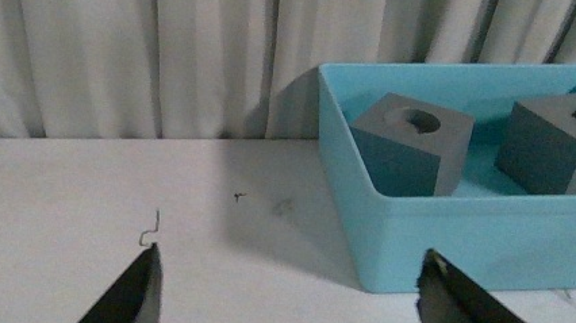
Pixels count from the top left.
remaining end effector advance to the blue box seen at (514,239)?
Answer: roughly 0.232 m
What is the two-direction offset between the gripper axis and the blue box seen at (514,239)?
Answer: 0.204 m right; 0.195 m down
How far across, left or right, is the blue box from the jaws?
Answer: 0.204 m right
